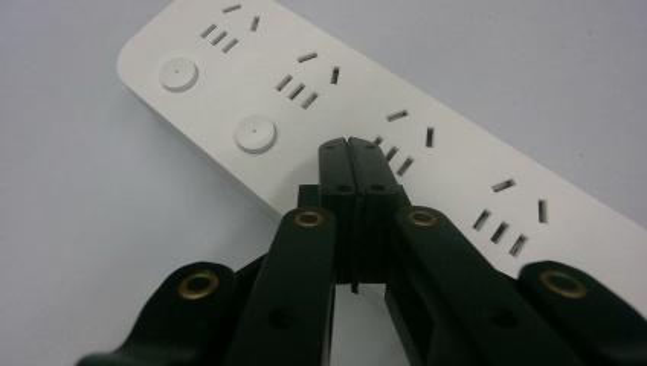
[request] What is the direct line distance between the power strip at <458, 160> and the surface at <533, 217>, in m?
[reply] 0.028
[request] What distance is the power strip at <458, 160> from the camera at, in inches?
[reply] 4.3
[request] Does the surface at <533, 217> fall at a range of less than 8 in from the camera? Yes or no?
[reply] yes
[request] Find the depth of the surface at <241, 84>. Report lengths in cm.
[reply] 12.5
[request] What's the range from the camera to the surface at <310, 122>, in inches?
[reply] 4.6
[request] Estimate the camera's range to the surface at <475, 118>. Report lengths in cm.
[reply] 14.8
